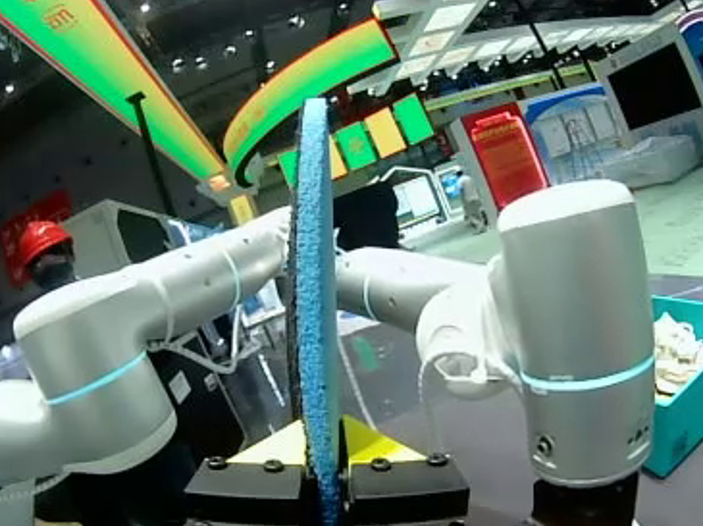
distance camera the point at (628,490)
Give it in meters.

The point at (628,490) has a depth from the camera of 0.21 m.

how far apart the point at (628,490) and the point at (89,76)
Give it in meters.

The real-world distance between the point at (628,490) and the point at (89,76) is approximately 7.26 m.

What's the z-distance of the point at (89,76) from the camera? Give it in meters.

From the lens, the point at (89,76) is about 5.07 m away.

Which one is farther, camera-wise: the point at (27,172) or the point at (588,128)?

Between the point at (588,128) and the point at (27,172), the one that lies farther from the camera is the point at (588,128).

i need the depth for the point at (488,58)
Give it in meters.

The camera sees the point at (488,58) at a depth of 8.39 m.

